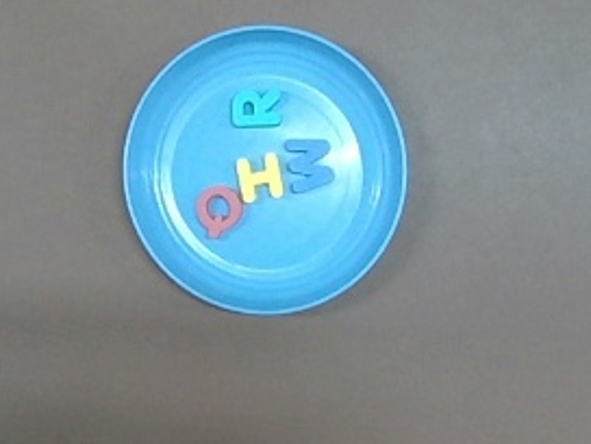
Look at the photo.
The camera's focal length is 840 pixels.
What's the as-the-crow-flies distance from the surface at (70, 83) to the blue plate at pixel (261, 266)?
My estimate is 19.1 centimetres.
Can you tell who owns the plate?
No, I can't tell who owns it from the photo.
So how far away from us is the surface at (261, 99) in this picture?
Roughly 61.4 centimetres from the viewpoint.
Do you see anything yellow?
Yes, there is a yellow letter H.
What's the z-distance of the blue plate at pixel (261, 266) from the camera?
61.6 centimetres from the camera.
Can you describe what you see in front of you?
I see a round blue plate holding four colorful letter shapes, resting on a plain grayish-brown surface.
